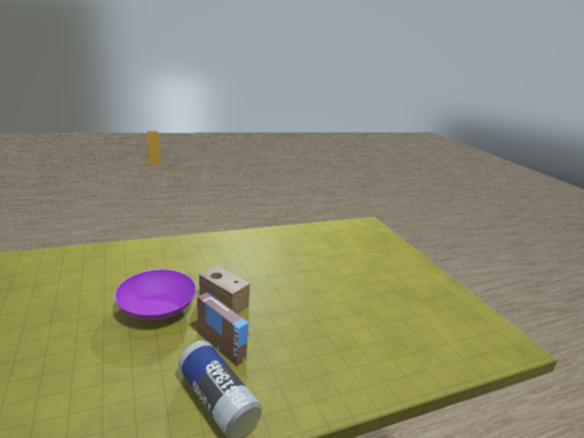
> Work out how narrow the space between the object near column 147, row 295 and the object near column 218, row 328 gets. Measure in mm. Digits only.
31
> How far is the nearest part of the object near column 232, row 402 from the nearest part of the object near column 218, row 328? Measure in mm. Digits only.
22
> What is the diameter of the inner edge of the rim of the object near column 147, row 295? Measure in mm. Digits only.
127
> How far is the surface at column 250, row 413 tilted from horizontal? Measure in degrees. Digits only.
89
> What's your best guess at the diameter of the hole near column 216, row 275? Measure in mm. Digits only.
22
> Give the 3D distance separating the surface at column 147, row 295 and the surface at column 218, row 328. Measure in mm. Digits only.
189
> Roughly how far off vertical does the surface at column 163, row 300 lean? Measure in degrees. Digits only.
90
